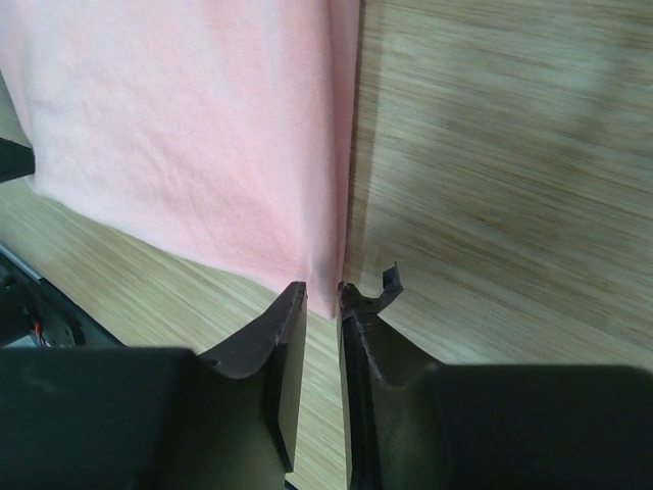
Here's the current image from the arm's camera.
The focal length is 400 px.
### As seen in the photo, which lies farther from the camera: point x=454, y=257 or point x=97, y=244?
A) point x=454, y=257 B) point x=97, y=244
B) point x=97, y=244

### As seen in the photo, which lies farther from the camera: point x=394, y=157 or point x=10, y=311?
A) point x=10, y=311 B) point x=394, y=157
A) point x=10, y=311

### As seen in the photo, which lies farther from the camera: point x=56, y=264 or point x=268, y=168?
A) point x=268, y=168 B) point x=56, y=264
B) point x=56, y=264

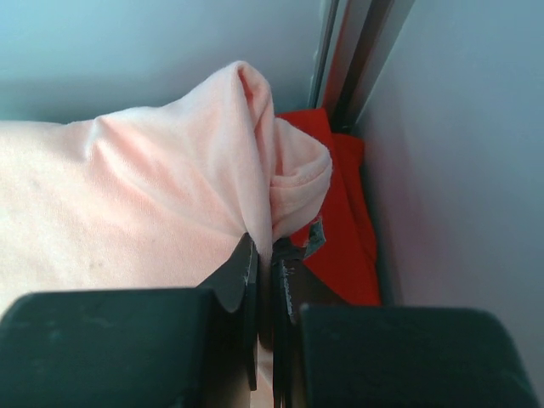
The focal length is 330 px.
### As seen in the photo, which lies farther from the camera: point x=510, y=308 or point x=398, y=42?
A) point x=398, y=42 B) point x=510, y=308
A) point x=398, y=42

